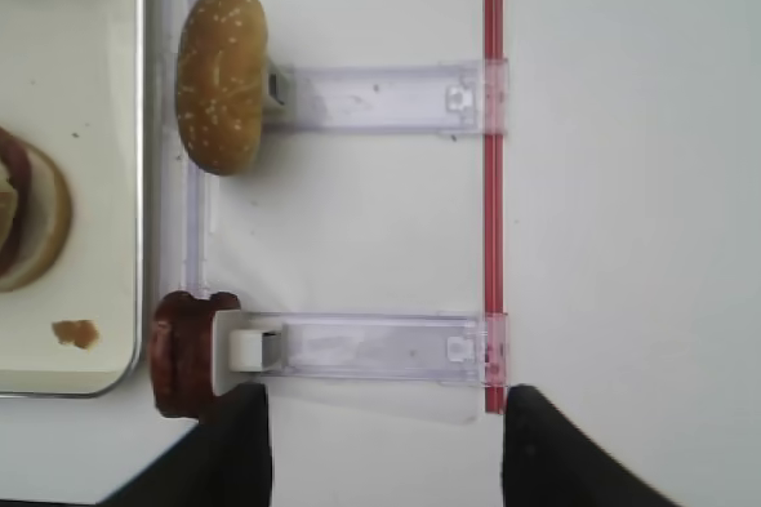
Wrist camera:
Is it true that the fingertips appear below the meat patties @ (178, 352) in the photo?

Yes

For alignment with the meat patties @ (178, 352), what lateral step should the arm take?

Left 9.5 cm

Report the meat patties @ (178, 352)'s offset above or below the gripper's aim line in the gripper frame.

Down 7.2 cm

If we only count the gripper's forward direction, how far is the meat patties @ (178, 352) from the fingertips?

15.6 cm

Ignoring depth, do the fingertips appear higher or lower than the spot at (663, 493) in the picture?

Higher

